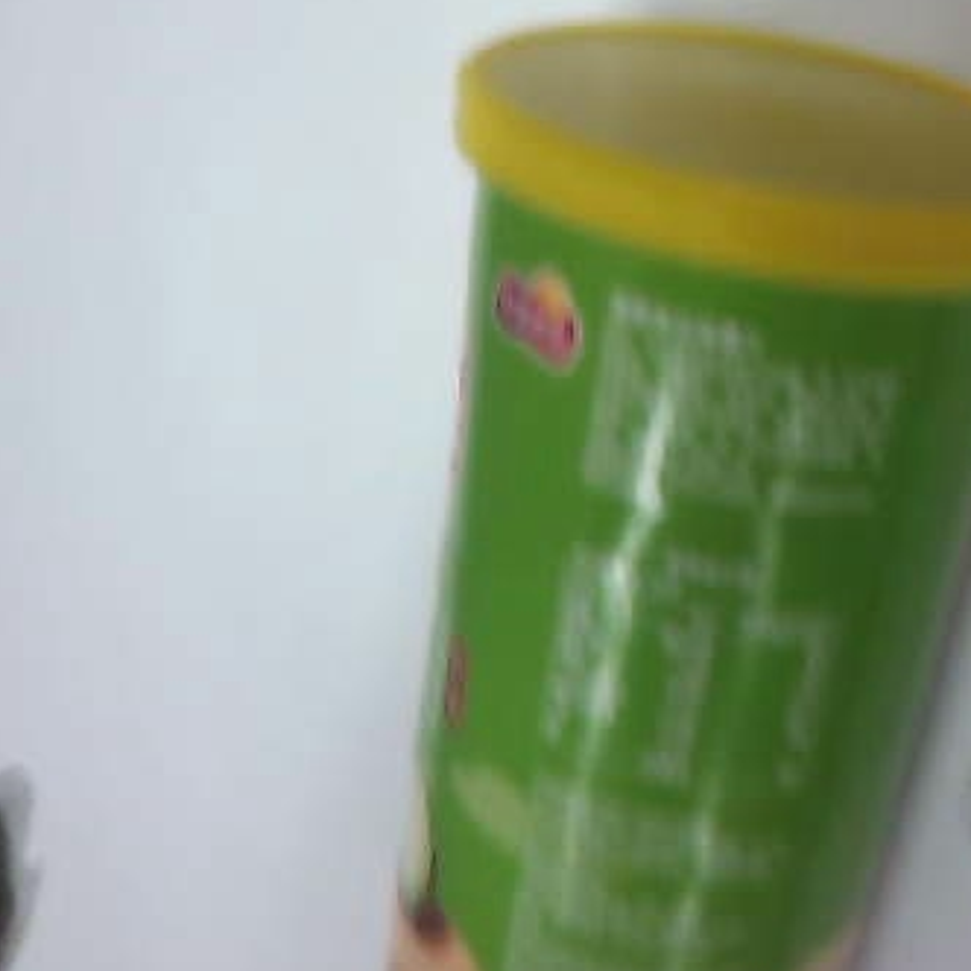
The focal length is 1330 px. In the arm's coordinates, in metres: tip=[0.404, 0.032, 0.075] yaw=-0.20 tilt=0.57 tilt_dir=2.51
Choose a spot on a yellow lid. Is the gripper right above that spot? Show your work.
Yellow lid: at (732, 147)
Spot straight below the gripper: (752, 548)
Offset right in the picture ~ -0.008 m
Offset up in the picture ~ 0.038 m
Picture right, in the arm's axes = (cos(yaw), sin(yaw)) = (cos(-0.20), sin(-0.20)) = (0.980, -0.199)
Picture up, in the arm's axes = (-sin(yaw), cos(yaw)) = (0.199, 0.980)
Move = offset right * picture right + offset up * picture up = -0.008 * (0.980, -0.199) + 0.038 * (0.199, 0.980) = (0.000, 0.039) m
Goal = tip + move = (0.404, 0.032) + (0.000, 0.039) = (0.404, 0.071) m
Distance to move = sqrt(0.000**2 + 0.039**2) = 0.039 m
Lined up (within 0.02 m)? 0.039 >= 0.02, so no
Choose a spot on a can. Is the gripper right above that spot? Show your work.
Can: at (764, 250)
Spot straight below the gripper: (752, 548)
Offset right in the picture ~ 0.001 m
Offset up in the picture ~ 0.032 m
Picture right, in the arm's axes = (cos(yaw), sin(yaw)) = (cos(-0.20), sin(-0.20)) = (0.980, -0.199)
Picture up, in the arm's axes = (-sin(yaw), cos(yaw)) = (0.199, 0.980)
Move = offset right * picture right + offset up * picture up = 0.001 * (0.980, -0.199) + 0.032 * (0.199, 0.980) = (0.007, 0.031) m
Goal = tip + move = (0.404, 0.032) + (0.007, 0.031) = (0.411, 0.063) m
Distance to move = sqrt(0.007**2 + 0.031**2) = 0.032 m
Lined up (within 0.02 m)? 0.032 >= 0.02, so no
